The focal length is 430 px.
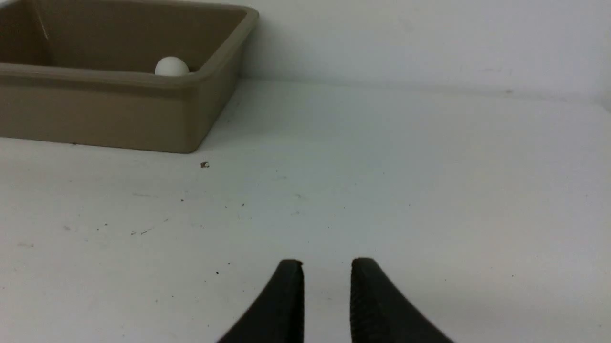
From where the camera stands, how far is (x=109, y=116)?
0.40 metres

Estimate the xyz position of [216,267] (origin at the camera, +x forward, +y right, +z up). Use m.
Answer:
(0.323, -0.074, -0.066)

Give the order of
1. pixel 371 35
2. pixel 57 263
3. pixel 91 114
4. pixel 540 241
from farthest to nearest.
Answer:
pixel 371 35, pixel 91 114, pixel 540 241, pixel 57 263

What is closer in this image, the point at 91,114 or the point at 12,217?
the point at 12,217

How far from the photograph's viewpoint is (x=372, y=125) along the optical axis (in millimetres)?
502

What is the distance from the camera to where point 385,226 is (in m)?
0.37

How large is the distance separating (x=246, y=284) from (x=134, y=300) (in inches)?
2.96

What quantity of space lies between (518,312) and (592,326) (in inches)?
1.90

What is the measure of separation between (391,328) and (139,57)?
572 millimetres

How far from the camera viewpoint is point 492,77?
0.57 metres

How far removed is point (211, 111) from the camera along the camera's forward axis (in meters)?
0.46

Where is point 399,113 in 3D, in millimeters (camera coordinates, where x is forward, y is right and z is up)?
(527, 102, 80)

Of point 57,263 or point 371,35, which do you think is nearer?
point 57,263

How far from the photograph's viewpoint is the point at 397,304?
0.09 m

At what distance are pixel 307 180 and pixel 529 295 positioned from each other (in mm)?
207

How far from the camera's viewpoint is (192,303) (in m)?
0.30

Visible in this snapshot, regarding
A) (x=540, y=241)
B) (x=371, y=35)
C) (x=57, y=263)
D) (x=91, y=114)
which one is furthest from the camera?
(x=371, y=35)

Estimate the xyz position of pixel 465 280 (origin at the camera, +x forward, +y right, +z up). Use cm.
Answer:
(32.2, 11.1, -7.6)

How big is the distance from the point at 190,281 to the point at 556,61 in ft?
1.67

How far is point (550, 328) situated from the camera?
0.29 meters

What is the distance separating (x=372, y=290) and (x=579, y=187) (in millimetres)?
407

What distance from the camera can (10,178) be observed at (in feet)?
1.30

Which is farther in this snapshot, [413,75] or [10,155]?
[413,75]
